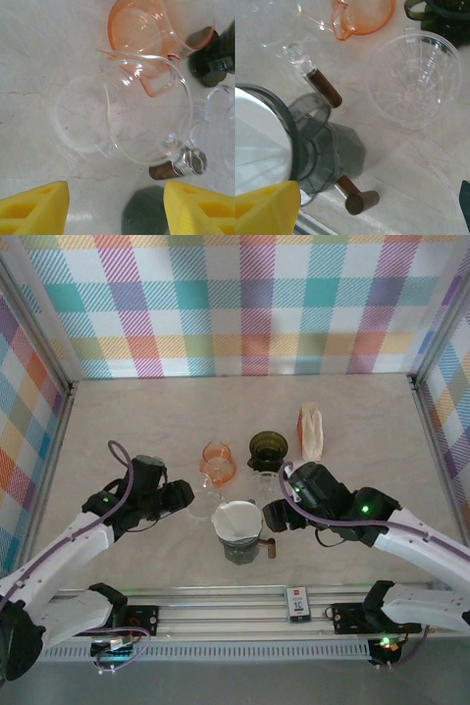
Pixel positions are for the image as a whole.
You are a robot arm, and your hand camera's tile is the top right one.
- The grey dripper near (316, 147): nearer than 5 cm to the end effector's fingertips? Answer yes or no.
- No.
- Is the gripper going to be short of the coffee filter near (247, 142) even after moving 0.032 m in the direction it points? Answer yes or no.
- Yes.
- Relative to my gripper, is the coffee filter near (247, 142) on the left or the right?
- Left.
